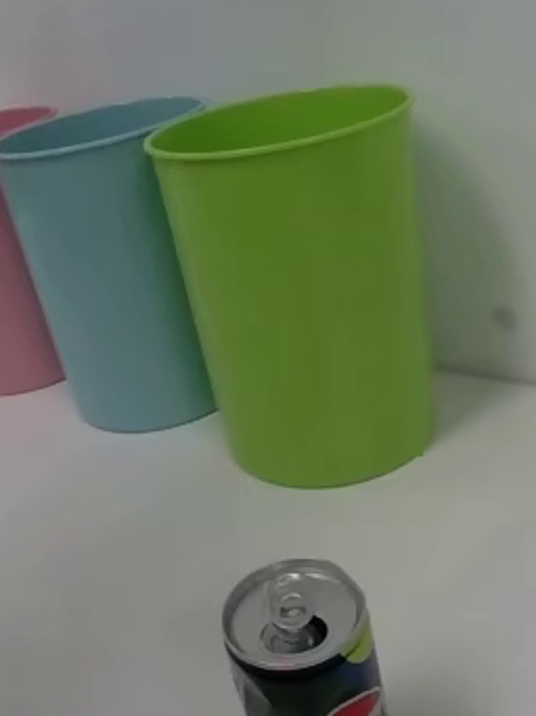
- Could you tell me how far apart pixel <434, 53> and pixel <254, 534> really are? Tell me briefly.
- About 324 millimeters.
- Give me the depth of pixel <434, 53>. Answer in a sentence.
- Its depth is about 523 millimeters.
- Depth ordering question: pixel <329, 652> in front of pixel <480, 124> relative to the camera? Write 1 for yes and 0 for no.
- 1
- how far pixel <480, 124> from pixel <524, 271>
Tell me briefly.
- Around 103 millimeters.
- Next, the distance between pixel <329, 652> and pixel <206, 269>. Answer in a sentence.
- I get 259 millimeters.
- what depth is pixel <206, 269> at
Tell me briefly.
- About 481 millimeters from the camera.
